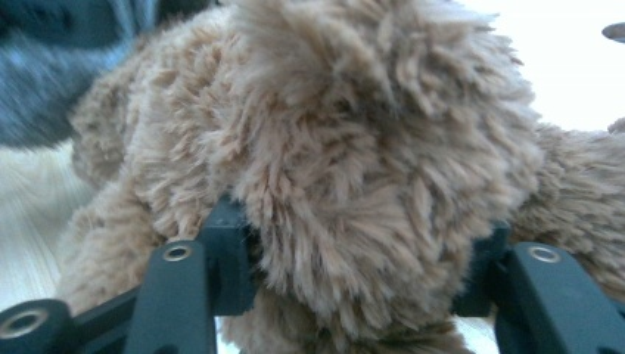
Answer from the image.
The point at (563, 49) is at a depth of 0.272 metres.
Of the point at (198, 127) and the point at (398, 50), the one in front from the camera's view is the point at (398, 50).
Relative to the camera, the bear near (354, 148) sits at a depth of 0.073 metres.
